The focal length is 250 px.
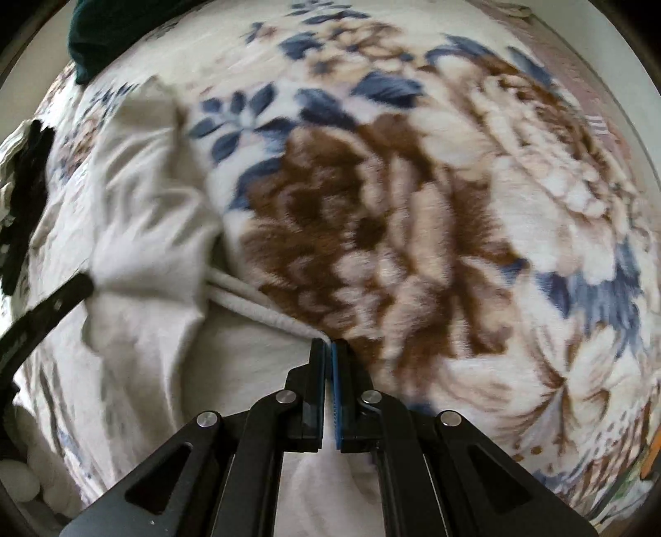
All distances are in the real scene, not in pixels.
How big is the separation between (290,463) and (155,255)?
0.392ft

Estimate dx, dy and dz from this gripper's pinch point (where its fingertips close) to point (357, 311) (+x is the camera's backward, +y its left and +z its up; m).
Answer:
(0.021, -0.011, 0.023)

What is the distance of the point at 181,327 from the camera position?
10.7 centimetres

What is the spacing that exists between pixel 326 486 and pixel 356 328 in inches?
2.96

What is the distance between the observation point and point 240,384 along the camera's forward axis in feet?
0.34

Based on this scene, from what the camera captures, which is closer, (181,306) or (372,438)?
(372,438)

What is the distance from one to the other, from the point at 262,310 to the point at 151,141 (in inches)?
5.91

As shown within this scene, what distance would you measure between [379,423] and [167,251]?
11.9cm

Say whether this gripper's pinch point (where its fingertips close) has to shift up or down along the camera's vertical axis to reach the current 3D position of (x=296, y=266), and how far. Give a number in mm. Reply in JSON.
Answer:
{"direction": "up", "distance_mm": 43}

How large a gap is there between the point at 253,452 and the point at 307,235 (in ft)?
0.29

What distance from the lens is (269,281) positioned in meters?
0.11

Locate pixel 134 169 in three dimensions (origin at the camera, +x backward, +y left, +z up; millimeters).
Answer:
(-122, 132, 75)

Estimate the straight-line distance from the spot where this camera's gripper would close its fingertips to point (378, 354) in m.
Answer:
0.03

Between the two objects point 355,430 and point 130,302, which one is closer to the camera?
point 355,430

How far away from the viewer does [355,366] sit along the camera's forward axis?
0.09 metres

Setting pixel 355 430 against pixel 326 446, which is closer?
pixel 355 430

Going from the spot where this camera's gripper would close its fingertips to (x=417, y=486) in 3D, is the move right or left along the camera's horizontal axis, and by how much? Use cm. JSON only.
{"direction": "right", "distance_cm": 1.9}

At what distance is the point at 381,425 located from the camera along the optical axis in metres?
0.06

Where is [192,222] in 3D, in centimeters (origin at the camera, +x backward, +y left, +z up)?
(-11.5, 7.0, 3.0)

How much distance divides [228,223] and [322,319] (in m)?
0.07

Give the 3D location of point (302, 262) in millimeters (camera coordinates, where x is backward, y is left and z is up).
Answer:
(-112, 12, 8)

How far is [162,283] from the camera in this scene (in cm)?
10.9

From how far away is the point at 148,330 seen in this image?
0.11m

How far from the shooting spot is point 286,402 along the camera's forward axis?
0.233 ft

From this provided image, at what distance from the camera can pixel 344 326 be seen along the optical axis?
10.7cm
